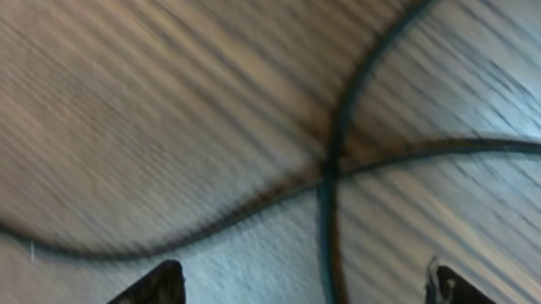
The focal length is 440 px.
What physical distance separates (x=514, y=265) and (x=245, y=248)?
0.084 meters

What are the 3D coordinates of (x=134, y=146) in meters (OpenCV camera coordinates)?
(-0.045, -0.002, 0.150)

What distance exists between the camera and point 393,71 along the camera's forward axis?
123 mm

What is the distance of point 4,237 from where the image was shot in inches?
6.80

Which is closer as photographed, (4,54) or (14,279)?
(4,54)

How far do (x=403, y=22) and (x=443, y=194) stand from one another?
5.2 cm

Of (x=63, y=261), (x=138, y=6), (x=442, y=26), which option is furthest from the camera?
(x=63, y=261)

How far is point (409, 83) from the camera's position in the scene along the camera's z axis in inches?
4.82

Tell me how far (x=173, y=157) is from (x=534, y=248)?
0.116 metres

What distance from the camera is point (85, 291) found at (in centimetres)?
16.9

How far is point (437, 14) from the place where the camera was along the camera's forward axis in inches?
4.58

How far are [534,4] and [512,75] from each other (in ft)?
0.065

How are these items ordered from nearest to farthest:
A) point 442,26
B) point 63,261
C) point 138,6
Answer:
point 442,26 → point 138,6 → point 63,261

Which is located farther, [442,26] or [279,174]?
[279,174]

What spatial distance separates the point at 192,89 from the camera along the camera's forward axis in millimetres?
140

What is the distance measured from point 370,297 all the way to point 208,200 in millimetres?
62

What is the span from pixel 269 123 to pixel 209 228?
42mm

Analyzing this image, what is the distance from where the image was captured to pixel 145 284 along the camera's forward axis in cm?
8.2

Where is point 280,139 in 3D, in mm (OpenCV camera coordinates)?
(3, -4, 136)

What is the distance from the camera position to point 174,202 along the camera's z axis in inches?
5.94

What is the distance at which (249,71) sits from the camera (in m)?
0.134

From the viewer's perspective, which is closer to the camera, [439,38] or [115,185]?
[439,38]

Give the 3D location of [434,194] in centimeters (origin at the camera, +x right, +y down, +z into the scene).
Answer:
(5.0, 1.3, 12.8)
